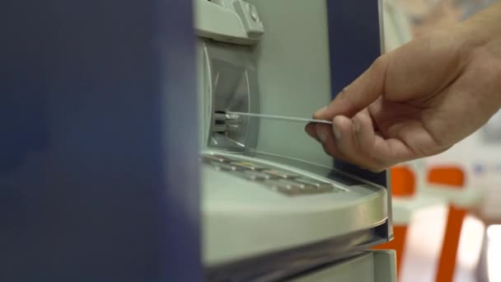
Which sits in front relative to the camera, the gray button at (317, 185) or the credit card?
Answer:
The gray button
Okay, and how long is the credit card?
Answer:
About 3.3 inches
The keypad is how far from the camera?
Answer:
About 19.0 inches
